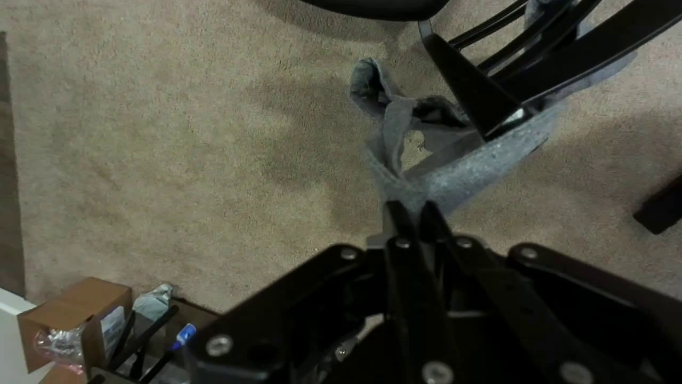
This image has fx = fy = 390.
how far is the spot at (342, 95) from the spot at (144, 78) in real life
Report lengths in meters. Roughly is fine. 0.66 m.
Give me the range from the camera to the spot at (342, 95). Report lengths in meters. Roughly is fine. 1.11 m.
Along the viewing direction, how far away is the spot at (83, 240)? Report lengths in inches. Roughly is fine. 61 in.
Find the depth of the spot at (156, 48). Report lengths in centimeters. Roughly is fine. 121 cm.
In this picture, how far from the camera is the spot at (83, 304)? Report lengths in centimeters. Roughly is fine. 144 cm.
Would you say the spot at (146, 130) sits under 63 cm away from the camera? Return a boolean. False
